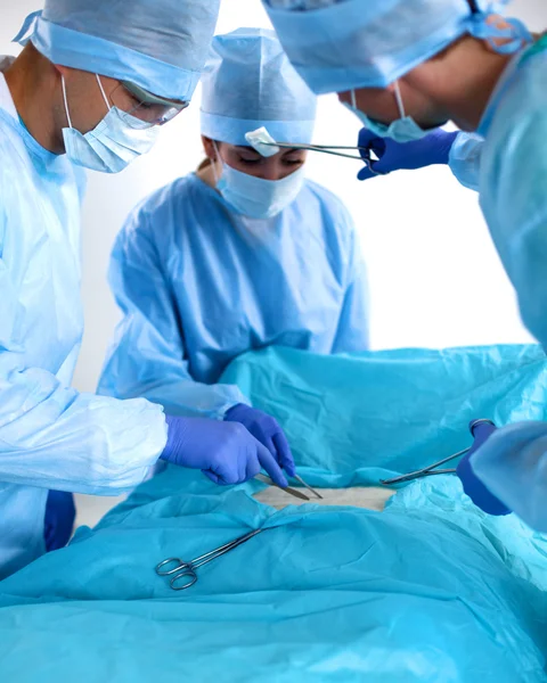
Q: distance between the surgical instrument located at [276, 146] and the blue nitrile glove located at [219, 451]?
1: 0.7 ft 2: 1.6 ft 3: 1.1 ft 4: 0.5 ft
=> 2: 1.6 ft
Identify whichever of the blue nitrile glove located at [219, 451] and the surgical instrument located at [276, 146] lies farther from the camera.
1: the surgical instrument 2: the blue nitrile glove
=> 1: the surgical instrument
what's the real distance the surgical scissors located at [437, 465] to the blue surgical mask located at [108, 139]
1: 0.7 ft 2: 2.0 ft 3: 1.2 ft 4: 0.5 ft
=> 2: 2.0 ft
